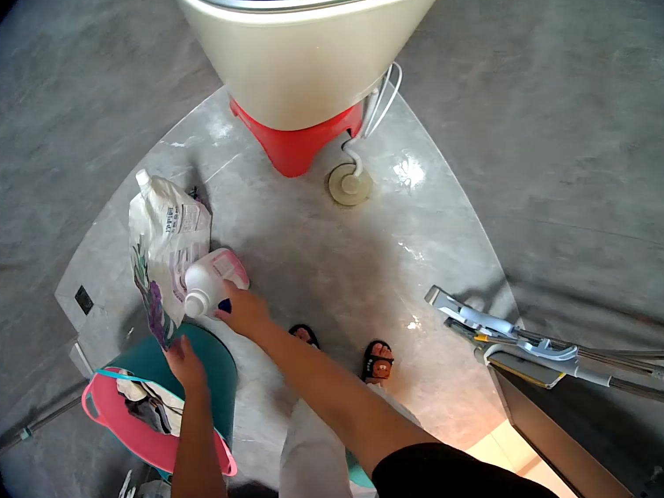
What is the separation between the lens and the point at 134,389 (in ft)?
1.651

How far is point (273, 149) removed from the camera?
606 millimetres

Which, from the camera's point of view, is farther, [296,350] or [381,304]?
[381,304]

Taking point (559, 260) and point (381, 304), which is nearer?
point (559, 260)

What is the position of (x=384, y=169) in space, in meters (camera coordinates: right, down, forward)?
(0.156, -0.241, 0.785)

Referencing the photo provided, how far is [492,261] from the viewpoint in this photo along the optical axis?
87.5 cm

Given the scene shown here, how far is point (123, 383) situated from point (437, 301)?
1007mm

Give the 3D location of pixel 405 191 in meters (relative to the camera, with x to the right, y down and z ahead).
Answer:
(0.225, -0.178, 0.806)

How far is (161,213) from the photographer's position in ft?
1.474

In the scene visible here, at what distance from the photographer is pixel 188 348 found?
1.374 feet

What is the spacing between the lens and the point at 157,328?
1.378 feet

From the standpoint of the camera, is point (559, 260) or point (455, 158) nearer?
point (559, 260)

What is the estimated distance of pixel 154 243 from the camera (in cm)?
44.0

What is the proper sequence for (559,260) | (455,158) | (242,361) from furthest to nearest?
1. (242,361)
2. (455,158)
3. (559,260)

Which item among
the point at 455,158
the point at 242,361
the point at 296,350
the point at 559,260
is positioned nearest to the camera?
the point at 296,350

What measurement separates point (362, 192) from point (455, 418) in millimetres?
1139

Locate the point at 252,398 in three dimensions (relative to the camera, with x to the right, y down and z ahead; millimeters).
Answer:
(-305, 553, 867)

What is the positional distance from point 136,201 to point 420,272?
815 mm

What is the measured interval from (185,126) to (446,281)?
1004mm

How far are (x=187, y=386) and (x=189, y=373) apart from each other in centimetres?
2.4

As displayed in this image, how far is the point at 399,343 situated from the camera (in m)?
0.902

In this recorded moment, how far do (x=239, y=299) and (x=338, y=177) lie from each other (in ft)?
1.477

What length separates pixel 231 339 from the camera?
829 millimetres
